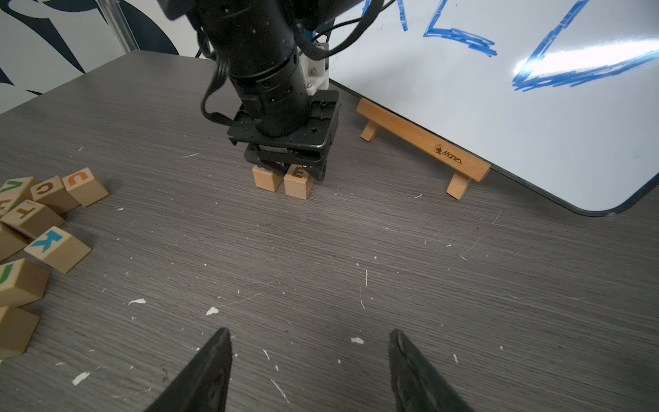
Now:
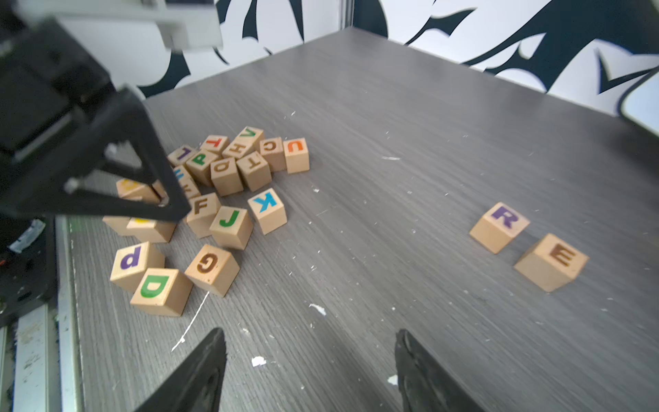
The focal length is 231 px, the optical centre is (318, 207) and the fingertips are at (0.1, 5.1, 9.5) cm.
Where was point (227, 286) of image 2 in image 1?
[25, 341]
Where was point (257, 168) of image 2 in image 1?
[32, 215]
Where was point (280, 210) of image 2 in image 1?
[70, 241]
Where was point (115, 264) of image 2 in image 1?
out of view
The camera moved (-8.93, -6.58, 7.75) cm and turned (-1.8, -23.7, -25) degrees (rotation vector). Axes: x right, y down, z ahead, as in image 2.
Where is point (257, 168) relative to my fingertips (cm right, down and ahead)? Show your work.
In image 1: (32, 215)
Lens distortion: small
With the camera's turn undone = (32, 215) rotated by (1.8, 23.7, 25) degrees = (212, 136)
Parallax in x = 212 − 257 = -45 px
Pixels from centre = 212 − 318 = -106 px
Depth = (focal length × move right − pixels from centre × move ahead) ÷ parallax = (231 × (-8.93) − (-106) × 7.75) ÷ (-45) = (-2062.83 − (-821.5)) ÷ (-45) = -1241.33 ÷ (-45) = 27.6 cm
Right of the camera ≈ -7.3 cm
Down from the camera ≈ -4.4 cm
Offset = (right, down, depth) − fingertips = (-7.3, -4.4, 27.6) − (0.1, 5.1, 9.5) = (-7.4, -9.5, 18.1) cm
Between the fingers? no
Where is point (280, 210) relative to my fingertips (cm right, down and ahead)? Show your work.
In image 1: (70, 241)
Lens distortion: small
With the camera's turn undone = (70, 241) rotated by (1.8, 23.7, 25) degrees = (224, 163)
Parallax in x = 224 − 280 = -56 px
Pixels from centre = 224 − 318 = -94 px
Depth = (focal length × move right − pixels from centre × move ahead) ÷ parallax = (231 × (-8.93) − (-94) × 7.75) ÷ (-56) = (-2062.83 − (-728.5)) ÷ (-56) = -1334.33 ÷ (-56) = 23.8 cm
Right of the camera = (x − centre x) × depth ÷ focal length = (280 − 318) × 23.8 ÷ 231 = -3.9 cm
Down from the camera = (y − centre y) × depth ÷ focal length = (210 − 207) × 23.8 ÷ 231 = 0.3 cm
Offset = (right, down, depth) − fingertips = (-3.9, 0.3, 23.8) − (0.1, 5.1, 9.5) = (-4.0, -4.8, 14.3) cm
Between the fingers? no
